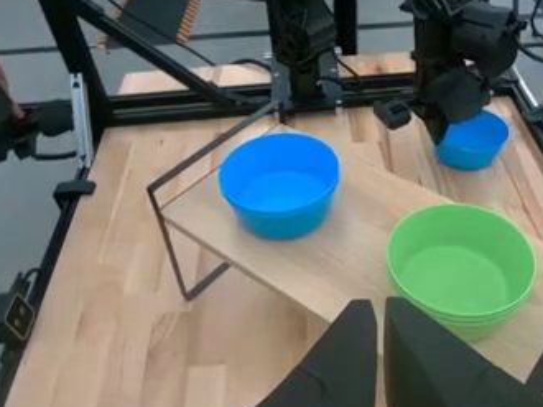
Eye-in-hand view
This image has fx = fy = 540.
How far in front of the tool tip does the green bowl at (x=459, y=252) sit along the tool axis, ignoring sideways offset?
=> ~348 mm
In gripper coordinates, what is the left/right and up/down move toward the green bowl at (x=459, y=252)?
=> 106 mm right, then 134 mm down
